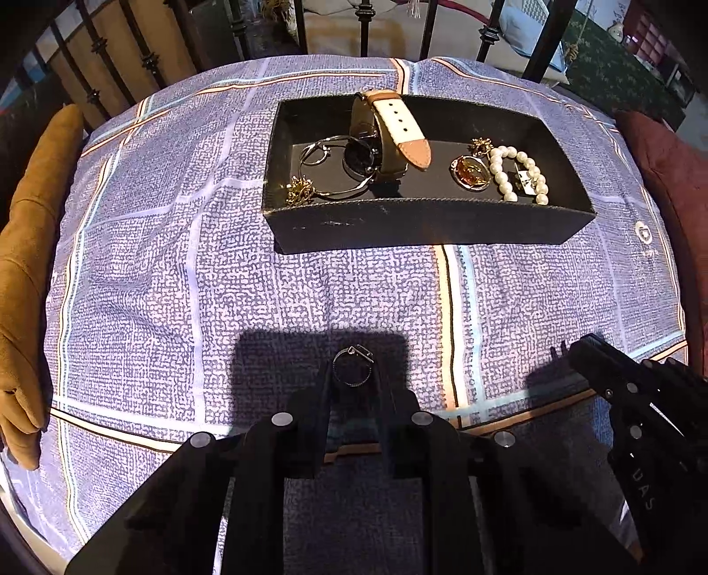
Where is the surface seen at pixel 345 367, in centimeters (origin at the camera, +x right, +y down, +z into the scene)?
(-0.4, 3.4, 13.1)

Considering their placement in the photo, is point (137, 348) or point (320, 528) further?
point (137, 348)

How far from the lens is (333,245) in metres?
0.145

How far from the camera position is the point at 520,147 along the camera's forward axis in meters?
0.174

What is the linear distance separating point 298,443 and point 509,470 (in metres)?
0.061

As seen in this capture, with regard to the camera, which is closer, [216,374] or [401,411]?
[401,411]

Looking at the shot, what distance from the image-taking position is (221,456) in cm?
6.5

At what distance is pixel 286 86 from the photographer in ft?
0.643

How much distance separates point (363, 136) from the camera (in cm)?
16.0

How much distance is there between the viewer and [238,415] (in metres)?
0.121

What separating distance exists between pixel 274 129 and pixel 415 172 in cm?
9.7

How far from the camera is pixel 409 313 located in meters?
0.142

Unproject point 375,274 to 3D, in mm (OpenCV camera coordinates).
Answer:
(12, -13, 147)

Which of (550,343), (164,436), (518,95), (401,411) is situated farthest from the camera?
(518,95)

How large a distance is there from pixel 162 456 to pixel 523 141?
0.341 m

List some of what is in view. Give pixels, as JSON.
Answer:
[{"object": "thin ring", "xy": [353, 366]}]

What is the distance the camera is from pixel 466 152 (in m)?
0.176

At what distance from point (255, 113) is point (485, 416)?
0.892 feet
